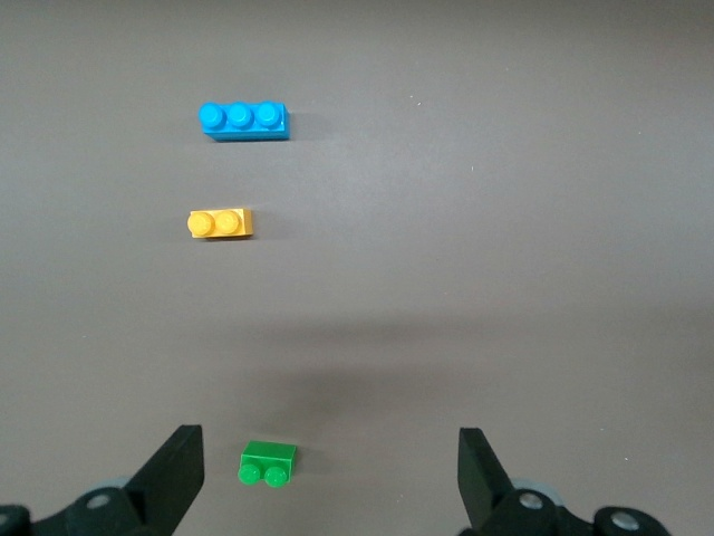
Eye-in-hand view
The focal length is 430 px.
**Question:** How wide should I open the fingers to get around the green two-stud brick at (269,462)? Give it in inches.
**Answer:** Maybe 2.5 inches.

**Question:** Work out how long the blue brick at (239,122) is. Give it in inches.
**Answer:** Roughly 3.8 inches.

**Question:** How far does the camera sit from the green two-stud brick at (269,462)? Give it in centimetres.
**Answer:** Estimated at 52.4 centimetres.

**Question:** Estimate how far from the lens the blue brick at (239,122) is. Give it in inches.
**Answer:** 18.9 inches or so.

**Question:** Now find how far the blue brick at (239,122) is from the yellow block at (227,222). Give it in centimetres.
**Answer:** Approximately 11.3 centimetres.

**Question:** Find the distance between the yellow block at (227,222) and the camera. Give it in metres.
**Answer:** Close to 0.491 metres.

